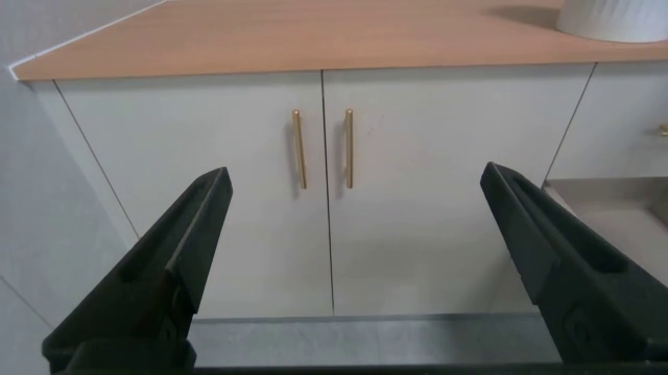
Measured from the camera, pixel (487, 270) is 81.0 centimeters away.
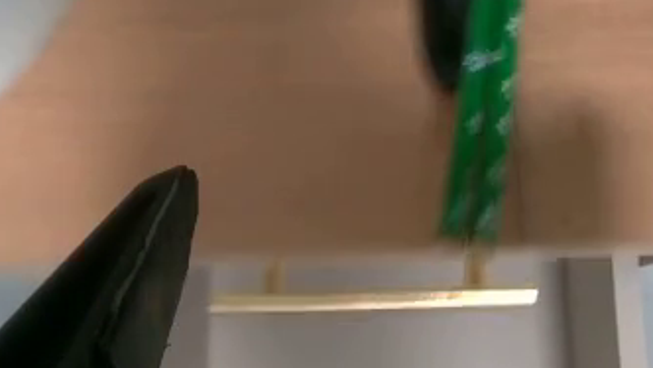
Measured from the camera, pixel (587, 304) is 51.1 centimeters away.
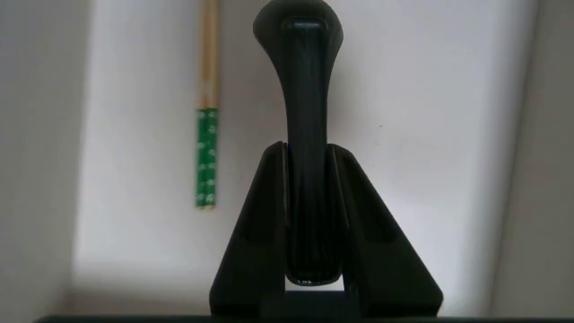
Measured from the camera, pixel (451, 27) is 21.6 centimeters away.
